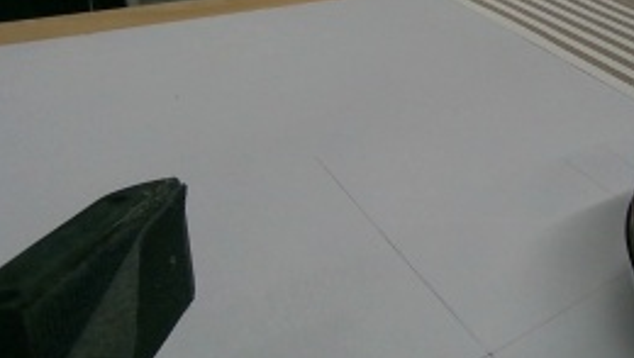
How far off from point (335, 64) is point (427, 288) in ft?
0.897

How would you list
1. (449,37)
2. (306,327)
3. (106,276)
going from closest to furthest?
(106,276) < (306,327) < (449,37)

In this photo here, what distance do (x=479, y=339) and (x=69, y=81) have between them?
373 millimetres

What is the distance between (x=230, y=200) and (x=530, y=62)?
33.5 centimetres

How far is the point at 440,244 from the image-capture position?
1.007 ft

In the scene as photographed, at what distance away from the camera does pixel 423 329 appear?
0.260m

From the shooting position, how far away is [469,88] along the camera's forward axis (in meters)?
0.457

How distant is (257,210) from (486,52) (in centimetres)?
31.4

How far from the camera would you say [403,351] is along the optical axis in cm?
25.0

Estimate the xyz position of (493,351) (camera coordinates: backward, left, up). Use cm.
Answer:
(-24.7, -8.5, -8.4)

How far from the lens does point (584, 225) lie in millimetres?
313

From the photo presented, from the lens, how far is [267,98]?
0.445 metres

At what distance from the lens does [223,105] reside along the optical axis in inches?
17.13

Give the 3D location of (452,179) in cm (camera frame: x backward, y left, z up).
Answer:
(-35.5, -9.3, 0.0)

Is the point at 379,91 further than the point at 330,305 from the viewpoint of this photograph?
Yes

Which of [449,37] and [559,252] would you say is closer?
[559,252]

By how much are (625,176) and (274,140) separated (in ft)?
0.837

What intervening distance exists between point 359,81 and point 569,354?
11.66 inches

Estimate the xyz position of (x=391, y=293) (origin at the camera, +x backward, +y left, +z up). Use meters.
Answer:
(-0.280, -0.040, -0.061)

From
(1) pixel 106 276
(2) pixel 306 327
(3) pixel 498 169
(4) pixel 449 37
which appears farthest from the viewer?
(4) pixel 449 37

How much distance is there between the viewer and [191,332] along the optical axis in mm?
263

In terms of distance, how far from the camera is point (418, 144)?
390 mm

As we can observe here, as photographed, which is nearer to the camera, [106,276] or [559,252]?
[106,276]
